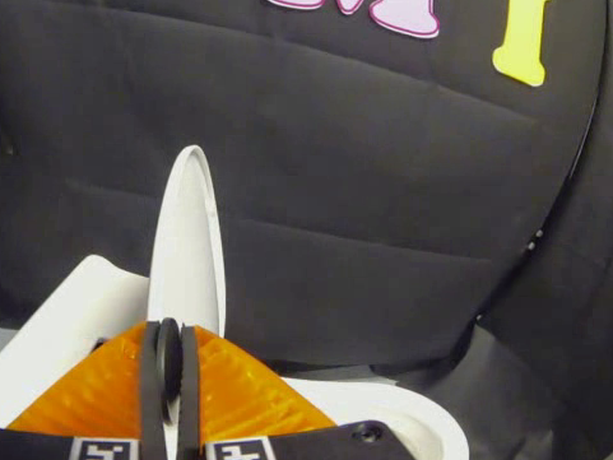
The image puts the spot at 270,133 at a depth of 811 mm.
The image puts the white toilet at 63,343 at a depth of 358 mm.
The image puts the spot at 279,26 at a depth of 704 mm.
The image puts the spot at 36,265 at a depth of 890 mm.
The image puts the spot at 140,21 at a depth of 643 mm.
The image puts the spot at 5,236 at a depth of 830 mm.
The distance separating the white toilet at 63,343 and the spot at 140,21 is roughly 674 mm.
